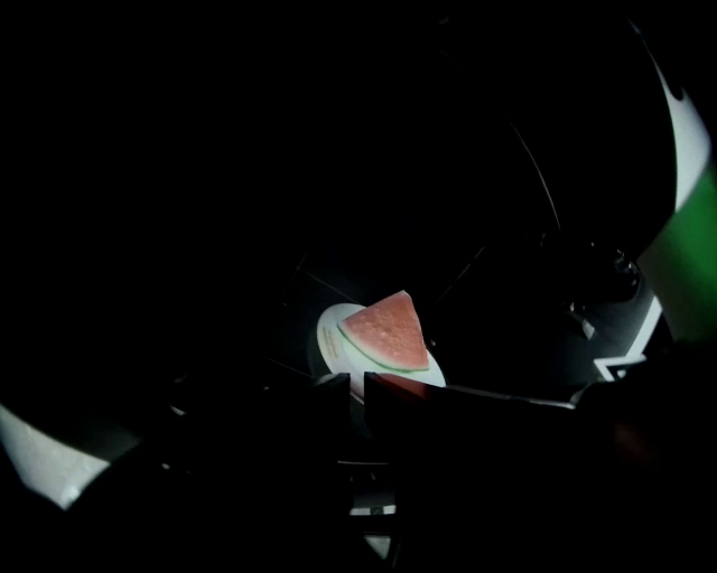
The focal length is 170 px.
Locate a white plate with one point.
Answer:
[328, 343]

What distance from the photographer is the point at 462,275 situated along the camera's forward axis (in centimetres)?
32.9

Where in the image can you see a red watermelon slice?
(388, 334)
